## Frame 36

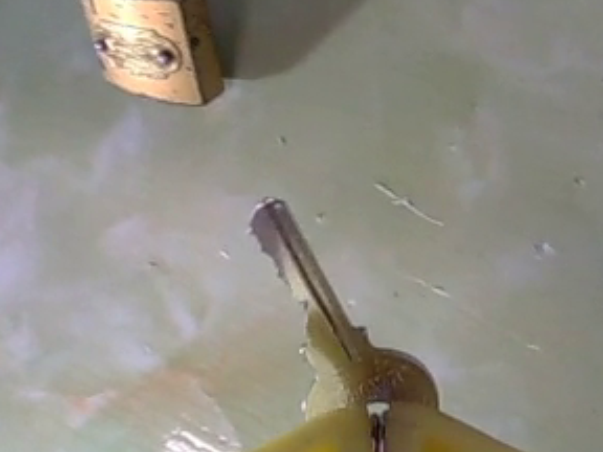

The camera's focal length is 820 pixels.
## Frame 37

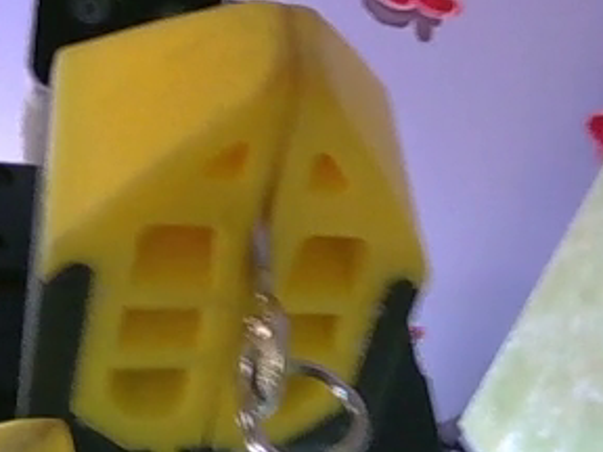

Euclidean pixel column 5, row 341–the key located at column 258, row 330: 6 cm.
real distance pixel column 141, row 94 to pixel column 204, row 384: 4 cm.
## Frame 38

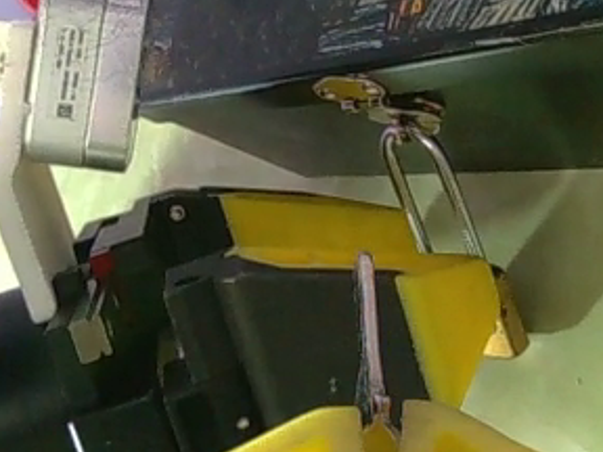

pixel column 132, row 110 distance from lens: 18 cm.
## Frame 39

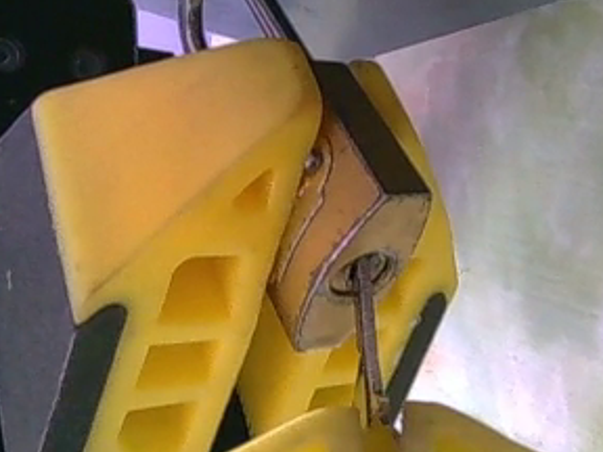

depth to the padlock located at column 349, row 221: 10 cm.
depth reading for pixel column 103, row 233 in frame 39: 10 cm.
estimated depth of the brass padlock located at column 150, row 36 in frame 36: 17 cm.
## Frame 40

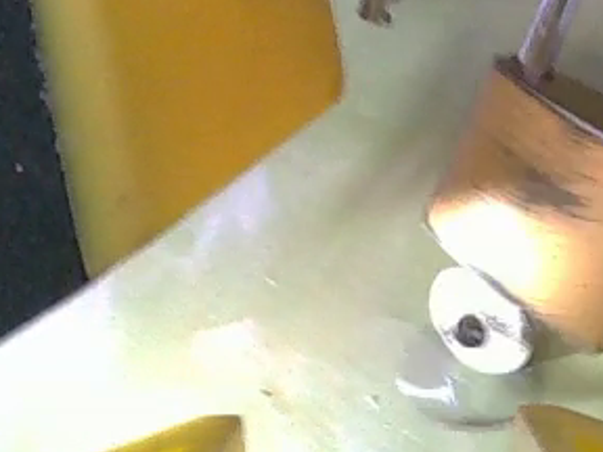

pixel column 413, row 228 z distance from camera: 13 cm.
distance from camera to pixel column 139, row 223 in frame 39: 10 cm.
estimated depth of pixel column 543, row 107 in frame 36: 15 cm.
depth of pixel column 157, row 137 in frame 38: 45 cm.
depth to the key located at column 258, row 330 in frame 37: 11 cm.
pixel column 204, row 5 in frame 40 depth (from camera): 7 cm.
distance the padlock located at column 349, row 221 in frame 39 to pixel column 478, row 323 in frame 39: 16 cm.
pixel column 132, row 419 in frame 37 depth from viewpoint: 11 cm.
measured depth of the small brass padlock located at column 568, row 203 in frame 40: 9 cm.
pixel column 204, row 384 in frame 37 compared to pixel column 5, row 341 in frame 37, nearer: Pixel column 204, row 384 in frame 37.
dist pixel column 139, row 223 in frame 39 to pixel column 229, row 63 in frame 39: 2 cm.
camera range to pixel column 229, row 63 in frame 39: 10 cm.
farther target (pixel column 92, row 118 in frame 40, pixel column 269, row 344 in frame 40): Pixel column 269, row 344 in frame 40.
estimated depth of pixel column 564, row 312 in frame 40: 10 cm.
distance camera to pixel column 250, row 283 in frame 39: 11 cm.
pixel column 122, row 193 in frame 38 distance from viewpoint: 47 cm.
